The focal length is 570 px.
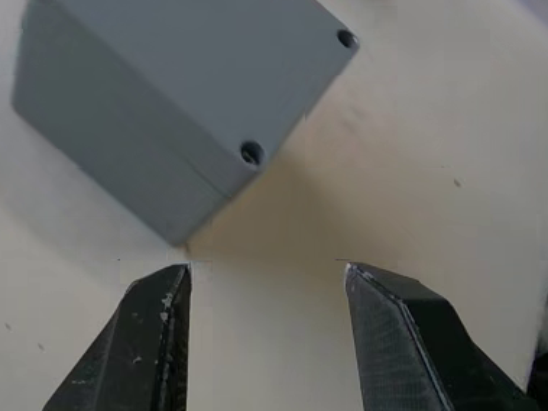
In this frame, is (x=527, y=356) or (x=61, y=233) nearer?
(x=61, y=233)

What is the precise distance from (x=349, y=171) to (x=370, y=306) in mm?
155

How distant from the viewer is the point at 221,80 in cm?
15.5

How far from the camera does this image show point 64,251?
0.554ft

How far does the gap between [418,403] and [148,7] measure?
12.5 centimetres

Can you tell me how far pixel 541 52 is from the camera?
14.34 inches

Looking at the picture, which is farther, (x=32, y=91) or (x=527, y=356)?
(x=527, y=356)

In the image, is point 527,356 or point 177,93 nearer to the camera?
point 177,93

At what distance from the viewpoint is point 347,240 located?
0.221 m

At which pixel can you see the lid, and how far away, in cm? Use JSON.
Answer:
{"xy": [198, 15], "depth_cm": 16.1}

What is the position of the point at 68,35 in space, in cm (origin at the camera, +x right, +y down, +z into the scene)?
(-5.3, -4.4, 14.5)

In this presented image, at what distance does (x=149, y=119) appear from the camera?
153 mm

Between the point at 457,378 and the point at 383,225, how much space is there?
170 mm

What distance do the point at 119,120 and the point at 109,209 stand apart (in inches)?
1.43

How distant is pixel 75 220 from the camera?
175mm

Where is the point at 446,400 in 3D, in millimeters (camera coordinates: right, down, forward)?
(19, 22, 65)

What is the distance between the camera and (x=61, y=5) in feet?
0.458

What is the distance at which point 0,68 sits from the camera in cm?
18.3
